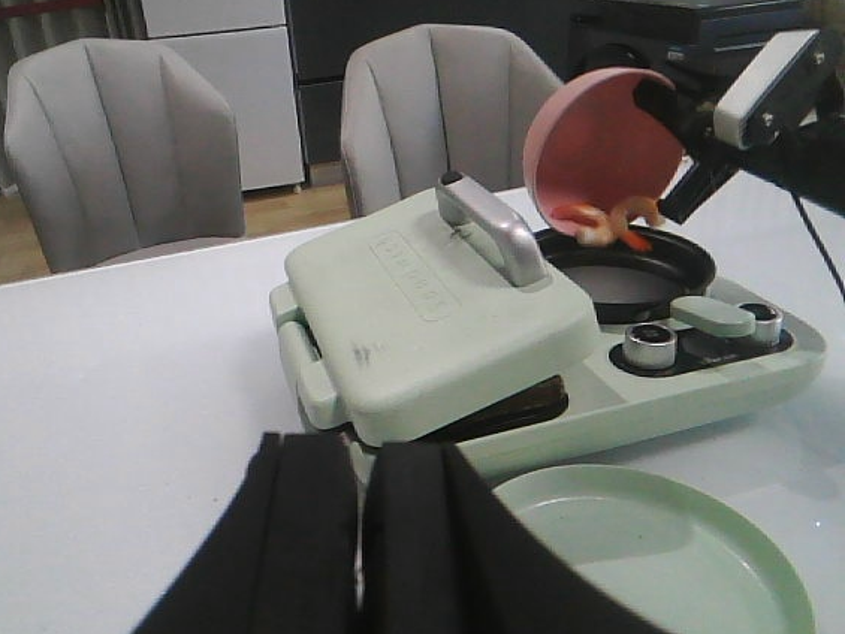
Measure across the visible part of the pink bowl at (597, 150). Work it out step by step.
True size ≈ 10.5 cm
Edges: (574, 78), (626, 196)
Size in pixels = sqrt((626 - 574)^2 + (196 - 78)^2) = 129 px
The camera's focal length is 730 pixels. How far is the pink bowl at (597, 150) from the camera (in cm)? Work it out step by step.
Depth = focal length * true size / size in pixels = 730 * 10.5 / 129 = 59.4 cm
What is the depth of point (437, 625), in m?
0.076
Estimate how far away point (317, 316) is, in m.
0.530
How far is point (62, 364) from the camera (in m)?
0.691
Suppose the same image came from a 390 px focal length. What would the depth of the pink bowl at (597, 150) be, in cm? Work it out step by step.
Depth = focal length * true size / size in pixels = 390 * 10.5 / 129 = 31.7 cm
